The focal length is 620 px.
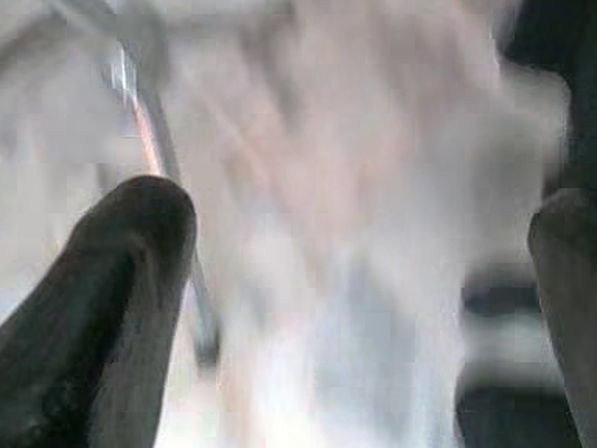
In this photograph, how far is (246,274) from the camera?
2.256ft

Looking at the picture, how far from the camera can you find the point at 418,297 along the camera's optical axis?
25.33 inches

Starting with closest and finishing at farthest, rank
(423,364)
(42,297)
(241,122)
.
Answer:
(42,297), (423,364), (241,122)

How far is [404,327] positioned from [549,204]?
557 millimetres

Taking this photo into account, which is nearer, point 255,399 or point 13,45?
point 255,399

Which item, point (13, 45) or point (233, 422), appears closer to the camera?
point (233, 422)

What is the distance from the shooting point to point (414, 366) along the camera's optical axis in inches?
24.74

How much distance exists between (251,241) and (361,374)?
0.606 ft

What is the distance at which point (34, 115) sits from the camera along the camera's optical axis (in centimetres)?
80.7

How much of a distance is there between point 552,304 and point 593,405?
1.8cm

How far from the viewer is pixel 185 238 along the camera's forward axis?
99 millimetres

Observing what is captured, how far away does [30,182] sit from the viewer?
2.601 ft

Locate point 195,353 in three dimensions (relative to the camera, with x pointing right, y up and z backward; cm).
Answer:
(-11.2, -14.0, -68.6)

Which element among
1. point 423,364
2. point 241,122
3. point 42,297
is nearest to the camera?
point 42,297

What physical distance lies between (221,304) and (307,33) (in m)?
0.338

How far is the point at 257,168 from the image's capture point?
2.343ft

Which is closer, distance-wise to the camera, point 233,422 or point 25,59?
point 233,422

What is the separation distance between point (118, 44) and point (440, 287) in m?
0.394

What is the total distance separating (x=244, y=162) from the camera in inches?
28.35

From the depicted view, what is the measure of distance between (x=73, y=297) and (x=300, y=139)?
2.151 ft

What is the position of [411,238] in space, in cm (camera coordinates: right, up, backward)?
(11.9, -1.6, -65.9)

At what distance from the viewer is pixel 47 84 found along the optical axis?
2.661 ft

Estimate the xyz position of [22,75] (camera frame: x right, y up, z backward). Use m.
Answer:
(-0.365, 0.197, -0.821)
